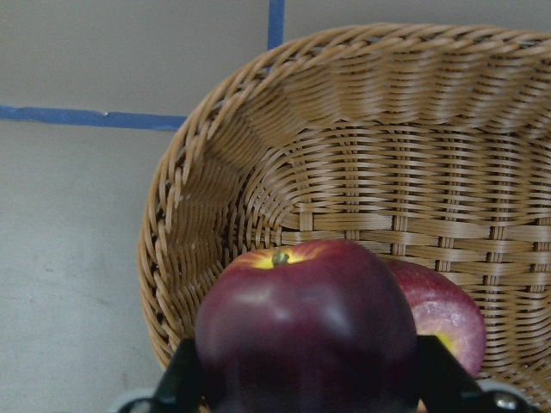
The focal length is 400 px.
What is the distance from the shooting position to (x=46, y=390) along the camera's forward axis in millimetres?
275

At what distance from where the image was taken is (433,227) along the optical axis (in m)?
0.256

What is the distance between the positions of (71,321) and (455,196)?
0.880 feet

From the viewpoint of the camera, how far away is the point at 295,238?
0.252 m

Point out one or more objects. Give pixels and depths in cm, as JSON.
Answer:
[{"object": "dark maroon apple", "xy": [306, 336], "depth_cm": 12.9}]

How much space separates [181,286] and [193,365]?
7.4 cm

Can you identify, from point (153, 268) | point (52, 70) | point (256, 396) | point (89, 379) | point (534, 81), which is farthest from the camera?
point (89, 379)

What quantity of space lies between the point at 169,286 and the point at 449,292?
14.5 cm

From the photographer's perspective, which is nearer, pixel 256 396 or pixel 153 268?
pixel 256 396

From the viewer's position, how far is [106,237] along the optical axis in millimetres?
264

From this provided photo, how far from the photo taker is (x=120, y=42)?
25.1 cm

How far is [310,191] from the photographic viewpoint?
0.822 ft

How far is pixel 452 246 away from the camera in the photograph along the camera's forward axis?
0.259 m

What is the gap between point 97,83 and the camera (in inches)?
9.96

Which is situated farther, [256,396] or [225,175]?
[225,175]

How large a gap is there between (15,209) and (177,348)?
189 mm

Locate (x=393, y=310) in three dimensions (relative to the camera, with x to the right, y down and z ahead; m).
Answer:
(0.040, 0.038, 0.140)

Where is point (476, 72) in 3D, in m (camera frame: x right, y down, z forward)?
(0.105, -0.071, 0.214)
